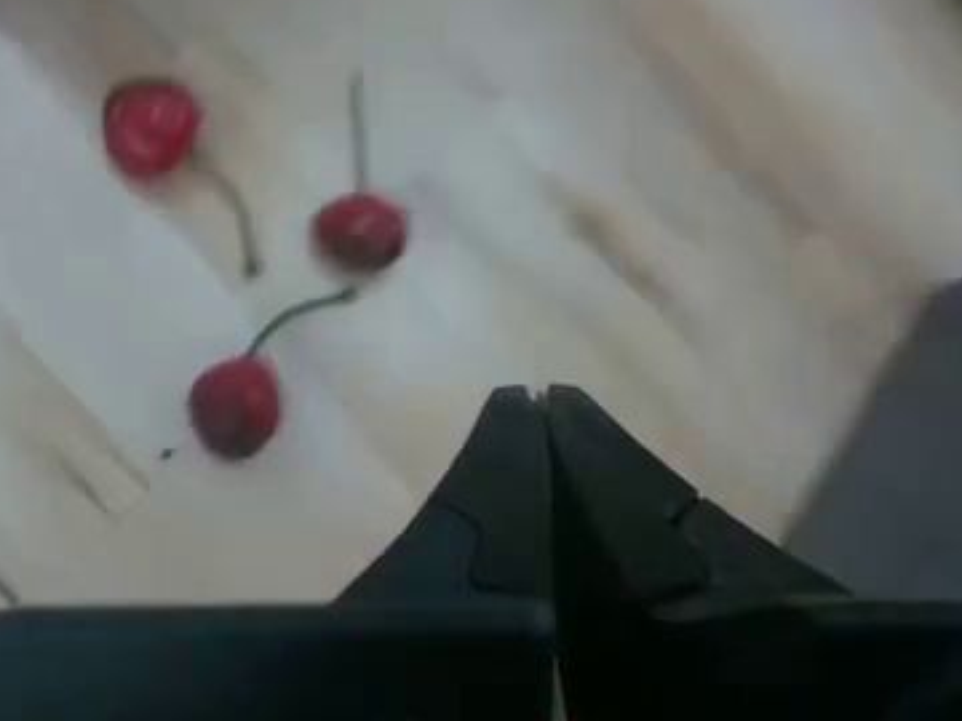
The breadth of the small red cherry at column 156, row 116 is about 0.8 inches.
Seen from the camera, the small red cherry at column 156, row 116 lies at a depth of 7.9 inches.
